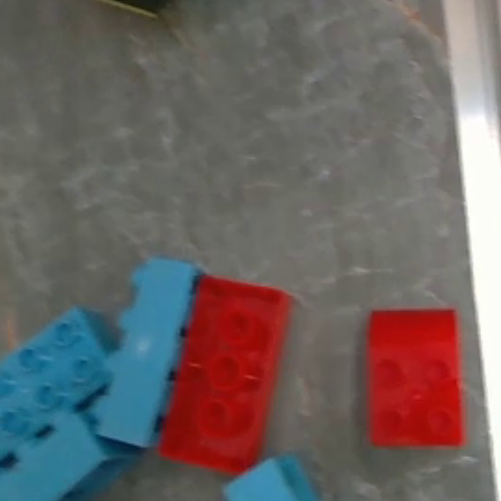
Taking its longest dimension, the red lego @ x=416, y=396 measures about 46 millimetres.
The red lego @ x=416, y=396 measures 31 millimetres across.
